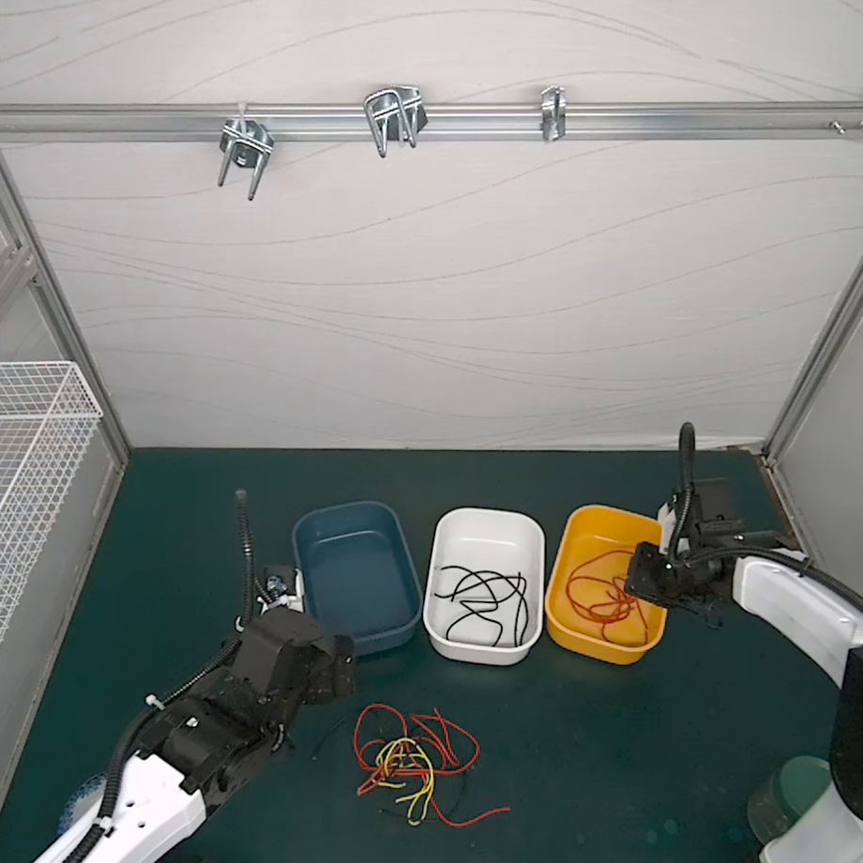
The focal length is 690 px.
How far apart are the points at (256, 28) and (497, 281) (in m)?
0.426
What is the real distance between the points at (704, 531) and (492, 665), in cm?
36.0
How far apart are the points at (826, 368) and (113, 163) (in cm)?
109.7
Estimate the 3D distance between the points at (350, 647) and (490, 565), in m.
0.401
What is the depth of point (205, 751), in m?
0.530
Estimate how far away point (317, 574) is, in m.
1.060
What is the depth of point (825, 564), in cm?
113.8
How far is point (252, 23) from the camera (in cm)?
76.4
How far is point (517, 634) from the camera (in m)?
0.951
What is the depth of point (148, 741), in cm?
53.3
